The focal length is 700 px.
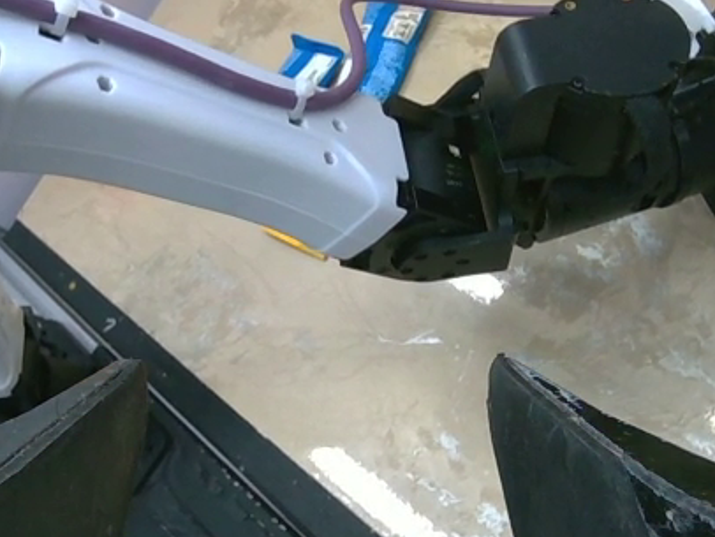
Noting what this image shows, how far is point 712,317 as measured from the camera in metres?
0.393

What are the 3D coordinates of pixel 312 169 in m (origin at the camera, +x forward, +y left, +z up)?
(0.275, 0.018, 0.039)

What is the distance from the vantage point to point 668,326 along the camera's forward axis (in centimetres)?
40.2

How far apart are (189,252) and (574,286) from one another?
0.319 metres

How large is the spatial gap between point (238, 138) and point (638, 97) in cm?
14.9

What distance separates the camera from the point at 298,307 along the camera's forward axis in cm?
51.9

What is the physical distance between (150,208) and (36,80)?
428mm

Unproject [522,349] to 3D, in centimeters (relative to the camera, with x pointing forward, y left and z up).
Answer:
(43.4, -10.1, -5.0)

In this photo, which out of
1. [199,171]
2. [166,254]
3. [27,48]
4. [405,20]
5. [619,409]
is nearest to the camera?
[27,48]

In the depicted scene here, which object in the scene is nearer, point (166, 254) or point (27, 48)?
point (27, 48)

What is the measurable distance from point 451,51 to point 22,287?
46.4cm

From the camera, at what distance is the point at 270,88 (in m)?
0.266

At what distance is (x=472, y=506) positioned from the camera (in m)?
0.412

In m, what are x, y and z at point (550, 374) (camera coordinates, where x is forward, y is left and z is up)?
(0.421, -0.115, -0.064)

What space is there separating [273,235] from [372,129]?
10.27 inches

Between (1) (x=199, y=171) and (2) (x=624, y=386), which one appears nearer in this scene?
(1) (x=199, y=171)

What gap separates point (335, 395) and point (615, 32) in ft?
0.971

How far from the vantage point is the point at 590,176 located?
1.050 feet

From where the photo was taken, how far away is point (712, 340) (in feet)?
1.277

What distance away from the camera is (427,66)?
21.54 inches

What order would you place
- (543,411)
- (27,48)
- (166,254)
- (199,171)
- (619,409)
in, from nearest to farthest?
(543,411)
(27,48)
(199,171)
(619,409)
(166,254)

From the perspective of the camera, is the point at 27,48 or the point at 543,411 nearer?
the point at 543,411

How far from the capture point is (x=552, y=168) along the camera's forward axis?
0.307 metres
